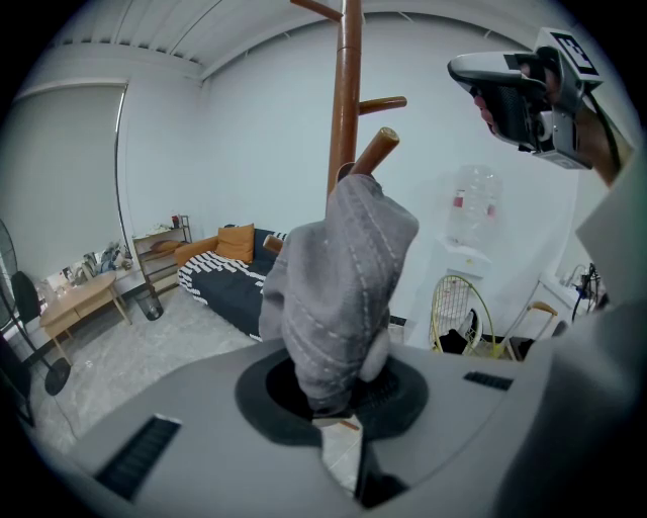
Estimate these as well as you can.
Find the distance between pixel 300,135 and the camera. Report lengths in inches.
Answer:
40.5 in
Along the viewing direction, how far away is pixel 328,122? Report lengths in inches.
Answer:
36.4 in
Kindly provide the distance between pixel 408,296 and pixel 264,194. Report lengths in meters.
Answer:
1.564 m
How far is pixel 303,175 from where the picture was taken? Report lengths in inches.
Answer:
44.9 in
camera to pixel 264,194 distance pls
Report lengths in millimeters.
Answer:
1335 mm
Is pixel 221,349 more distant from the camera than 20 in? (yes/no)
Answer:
yes
